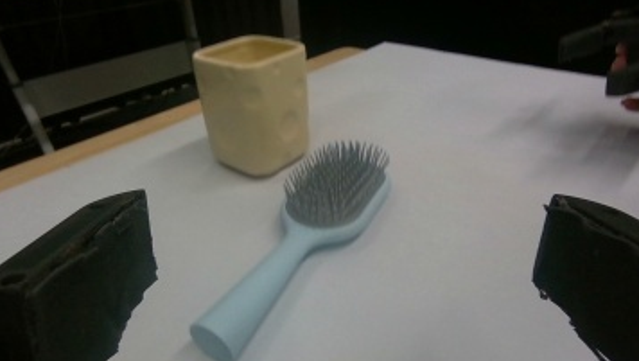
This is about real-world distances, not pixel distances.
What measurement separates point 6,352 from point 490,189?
35.9 centimetres

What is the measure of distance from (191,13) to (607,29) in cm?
179.2

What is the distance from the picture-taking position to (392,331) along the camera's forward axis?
0.232 m

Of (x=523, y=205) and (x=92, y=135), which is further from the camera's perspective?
(x=92, y=135)

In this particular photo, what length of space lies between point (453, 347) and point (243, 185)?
22.7 centimetres

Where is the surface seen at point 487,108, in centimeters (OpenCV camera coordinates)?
(21.1, -9.0, 49.8)

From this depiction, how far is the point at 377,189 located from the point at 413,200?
0.040 m

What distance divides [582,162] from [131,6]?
1.808 m

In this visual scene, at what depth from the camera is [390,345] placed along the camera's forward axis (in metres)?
0.224

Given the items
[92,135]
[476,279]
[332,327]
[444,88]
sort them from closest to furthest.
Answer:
[332,327], [476,279], [444,88], [92,135]

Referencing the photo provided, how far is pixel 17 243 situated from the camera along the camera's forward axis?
302 millimetres

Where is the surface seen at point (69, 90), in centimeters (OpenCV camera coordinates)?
(-103.3, -37.1, 156.6)

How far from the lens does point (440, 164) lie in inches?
15.33

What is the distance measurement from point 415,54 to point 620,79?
41.7 cm

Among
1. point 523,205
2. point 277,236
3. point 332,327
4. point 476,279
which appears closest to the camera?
point 332,327

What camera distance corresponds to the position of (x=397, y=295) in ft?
0.836

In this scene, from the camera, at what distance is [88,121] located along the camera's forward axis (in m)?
1.959

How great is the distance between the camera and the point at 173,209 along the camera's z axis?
0.338 m

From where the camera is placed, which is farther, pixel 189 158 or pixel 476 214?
pixel 189 158

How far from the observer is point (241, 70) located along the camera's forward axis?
318 millimetres

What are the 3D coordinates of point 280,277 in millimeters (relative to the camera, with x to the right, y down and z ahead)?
(-25, 62, 246)

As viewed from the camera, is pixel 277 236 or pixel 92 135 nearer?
pixel 277 236

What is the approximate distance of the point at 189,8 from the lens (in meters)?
1.797
